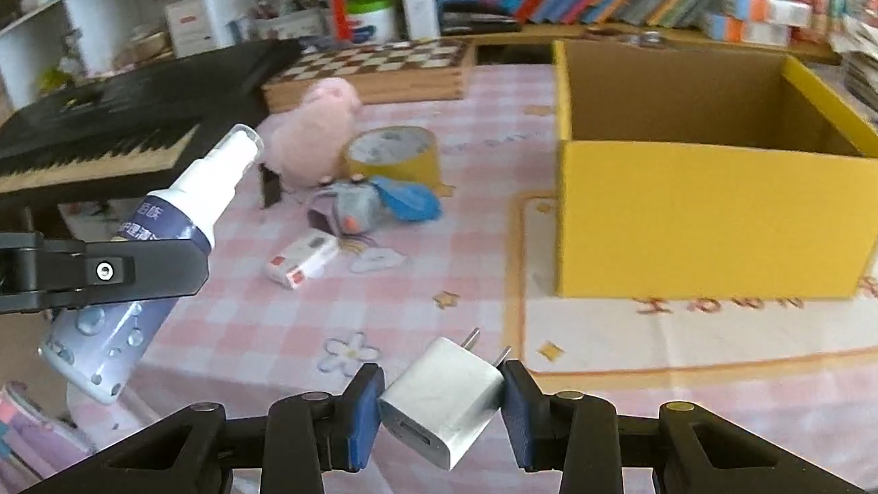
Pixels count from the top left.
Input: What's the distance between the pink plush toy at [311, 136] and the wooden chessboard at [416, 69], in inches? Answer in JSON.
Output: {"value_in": 8.9}
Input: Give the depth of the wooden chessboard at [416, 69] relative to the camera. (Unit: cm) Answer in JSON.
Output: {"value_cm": 61.4}
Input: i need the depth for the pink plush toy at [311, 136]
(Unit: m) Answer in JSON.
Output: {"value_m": 0.447}
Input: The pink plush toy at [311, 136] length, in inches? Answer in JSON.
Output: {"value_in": 4.2}
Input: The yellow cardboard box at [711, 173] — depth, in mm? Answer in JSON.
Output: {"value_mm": 256}
